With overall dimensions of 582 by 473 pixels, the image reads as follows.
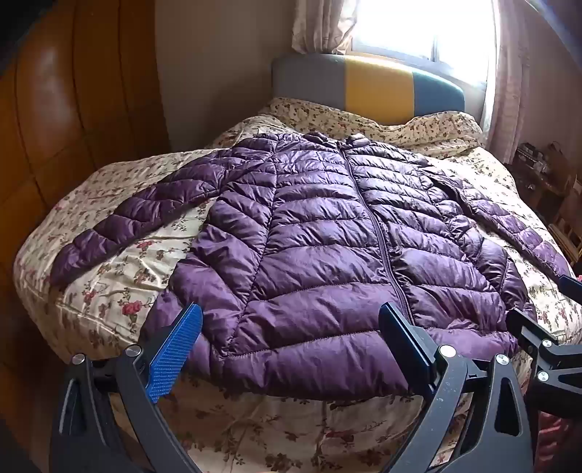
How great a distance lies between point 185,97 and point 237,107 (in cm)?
42.7

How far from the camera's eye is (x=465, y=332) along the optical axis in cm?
15.7

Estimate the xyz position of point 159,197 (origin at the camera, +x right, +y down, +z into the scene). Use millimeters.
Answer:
(-232, -83, 346)

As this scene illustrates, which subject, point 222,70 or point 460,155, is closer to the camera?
point 460,155

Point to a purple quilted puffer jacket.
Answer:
(327, 233)

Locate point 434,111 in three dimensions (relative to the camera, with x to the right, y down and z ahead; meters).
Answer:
(0.800, -0.733, 0.898)

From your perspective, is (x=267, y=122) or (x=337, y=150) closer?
(x=337, y=150)

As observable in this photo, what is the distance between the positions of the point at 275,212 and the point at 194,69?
62.15 inches

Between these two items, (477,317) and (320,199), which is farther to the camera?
(320,199)

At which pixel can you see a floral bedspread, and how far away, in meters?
(120,287), 0.229 meters

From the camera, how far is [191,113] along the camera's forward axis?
134.7 centimetres

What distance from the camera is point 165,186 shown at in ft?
1.191

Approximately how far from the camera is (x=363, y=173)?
412 mm

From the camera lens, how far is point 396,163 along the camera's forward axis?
0.451 m

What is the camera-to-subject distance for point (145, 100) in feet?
3.576

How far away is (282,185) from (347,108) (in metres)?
0.890

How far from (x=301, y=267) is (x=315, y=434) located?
0.166 metres

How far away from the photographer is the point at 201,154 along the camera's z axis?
1.796 feet

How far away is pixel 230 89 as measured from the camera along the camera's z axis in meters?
1.227
